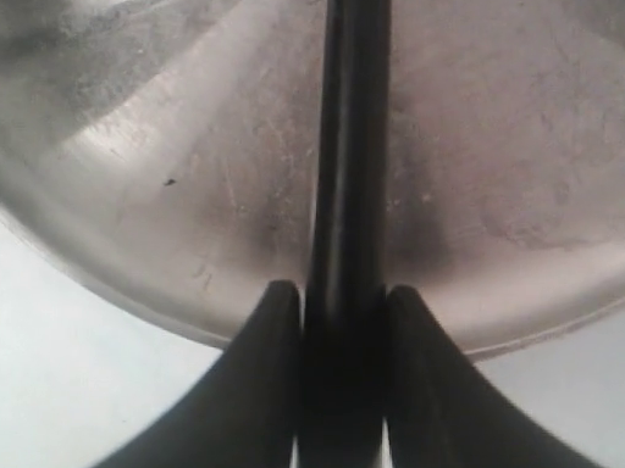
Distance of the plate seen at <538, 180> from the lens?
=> 15.9 cm
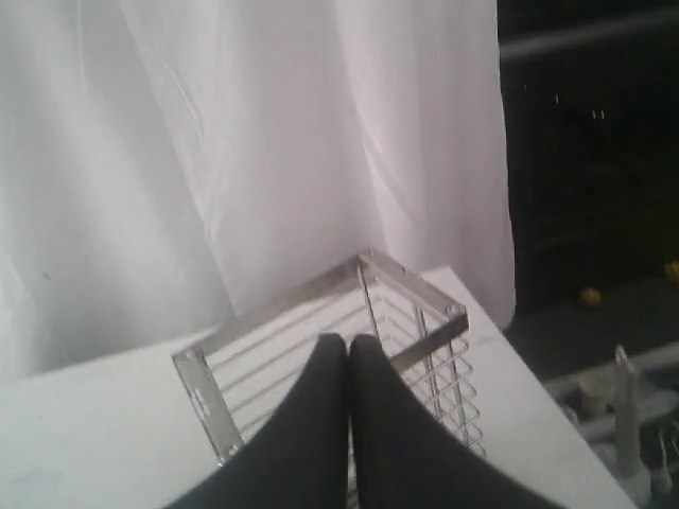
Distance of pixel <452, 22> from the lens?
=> 66.6 cm
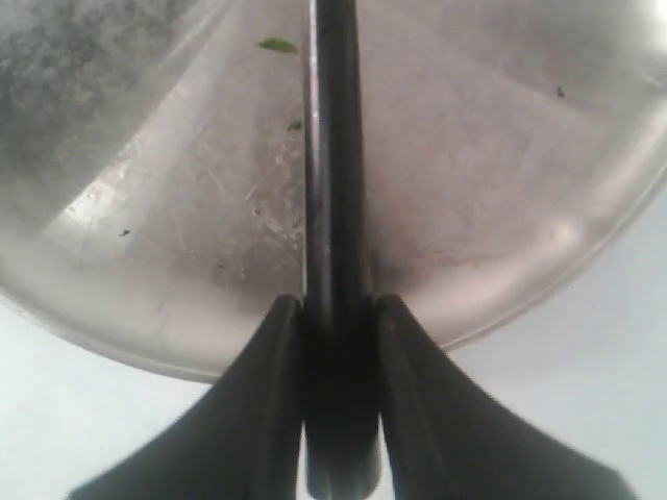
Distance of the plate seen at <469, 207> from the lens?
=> 16.3 cm
